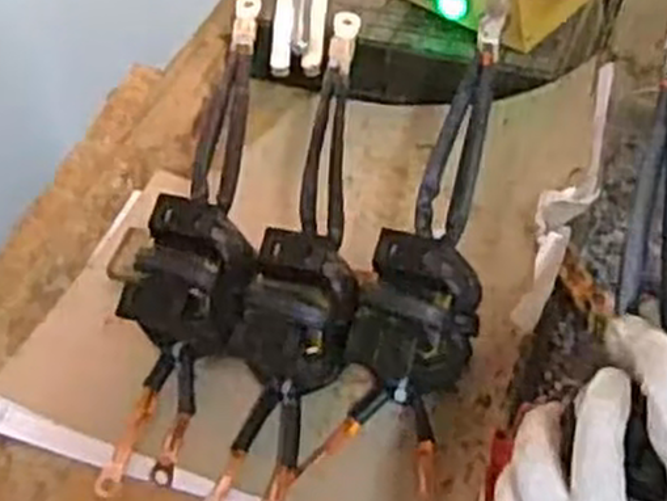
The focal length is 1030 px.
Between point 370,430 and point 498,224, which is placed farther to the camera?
point 498,224

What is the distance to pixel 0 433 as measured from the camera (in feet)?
2.646

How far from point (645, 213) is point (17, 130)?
116.7cm

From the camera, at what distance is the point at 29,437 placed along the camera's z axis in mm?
801

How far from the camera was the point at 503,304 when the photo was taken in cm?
80.6

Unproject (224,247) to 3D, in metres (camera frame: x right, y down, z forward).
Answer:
(-0.082, -0.003, 0.795)

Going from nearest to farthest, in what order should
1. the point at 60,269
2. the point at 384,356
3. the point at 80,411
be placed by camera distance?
the point at 384,356 → the point at 80,411 → the point at 60,269

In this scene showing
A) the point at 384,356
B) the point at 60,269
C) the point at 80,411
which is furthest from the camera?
the point at 60,269

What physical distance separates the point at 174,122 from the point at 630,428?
2.141 feet

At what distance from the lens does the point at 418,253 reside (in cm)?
73.2

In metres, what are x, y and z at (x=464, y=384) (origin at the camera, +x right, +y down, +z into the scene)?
(0.100, 0.102, 0.781)

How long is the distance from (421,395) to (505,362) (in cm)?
7.6

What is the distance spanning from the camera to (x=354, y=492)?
745 millimetres

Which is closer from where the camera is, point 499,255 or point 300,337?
point 300,337

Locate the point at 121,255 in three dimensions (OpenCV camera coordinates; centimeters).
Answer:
(-18.2, 0.4, 90.0)

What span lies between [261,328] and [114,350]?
151mm

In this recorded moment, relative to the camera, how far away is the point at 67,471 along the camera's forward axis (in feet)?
2.571

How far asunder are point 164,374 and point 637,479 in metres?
0.437

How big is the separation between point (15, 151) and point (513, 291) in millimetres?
948

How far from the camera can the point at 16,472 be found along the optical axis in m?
0.786

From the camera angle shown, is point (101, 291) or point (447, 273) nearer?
point (447, 273)

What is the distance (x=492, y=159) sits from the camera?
0.911 metres

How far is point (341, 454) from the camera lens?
30.03 inches
